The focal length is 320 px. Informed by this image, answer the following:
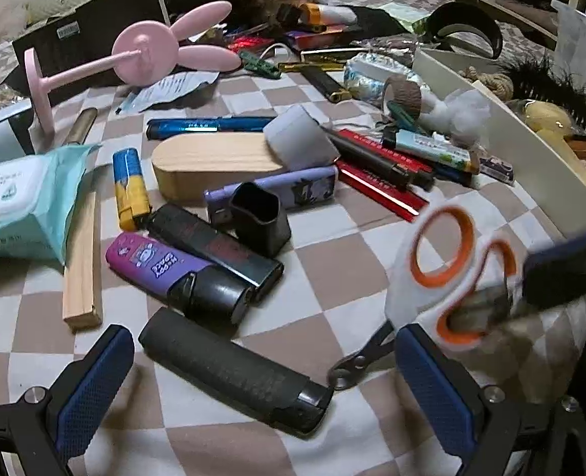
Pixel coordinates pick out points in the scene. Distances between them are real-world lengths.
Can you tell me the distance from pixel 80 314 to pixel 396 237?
0.169m

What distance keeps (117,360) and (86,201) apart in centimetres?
12.4

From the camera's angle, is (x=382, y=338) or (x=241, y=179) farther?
(x=241, y=179)

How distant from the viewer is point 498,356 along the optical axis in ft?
0.416

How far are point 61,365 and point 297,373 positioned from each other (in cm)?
10.4

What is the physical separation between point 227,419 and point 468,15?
71.8cm

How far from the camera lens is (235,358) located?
11.3 cm

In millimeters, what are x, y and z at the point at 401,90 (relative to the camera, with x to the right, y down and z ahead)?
(91, -119, 228)

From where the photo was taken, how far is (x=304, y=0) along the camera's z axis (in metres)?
0.374

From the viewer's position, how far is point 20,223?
0.121m

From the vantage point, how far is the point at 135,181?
0.182 meters

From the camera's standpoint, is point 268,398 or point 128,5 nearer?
point 268,398

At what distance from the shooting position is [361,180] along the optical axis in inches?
7.78

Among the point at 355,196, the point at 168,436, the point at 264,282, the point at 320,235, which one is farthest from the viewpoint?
the point at 355,196

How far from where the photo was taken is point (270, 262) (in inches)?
5.80

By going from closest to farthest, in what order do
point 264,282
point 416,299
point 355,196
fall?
point 416,299
point 264,282
point 355,196

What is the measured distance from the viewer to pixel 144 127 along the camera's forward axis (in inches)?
9.36

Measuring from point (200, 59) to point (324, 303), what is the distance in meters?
0.280

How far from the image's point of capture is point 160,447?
9.0 centimetres

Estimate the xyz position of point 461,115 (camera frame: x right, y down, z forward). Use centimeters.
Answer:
(13.8, -9.7, 21.4)

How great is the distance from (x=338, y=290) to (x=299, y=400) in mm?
60

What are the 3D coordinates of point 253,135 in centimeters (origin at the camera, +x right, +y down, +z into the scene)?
(-2.5, -6.7, 19.6)

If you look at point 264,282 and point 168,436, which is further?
point 264,282
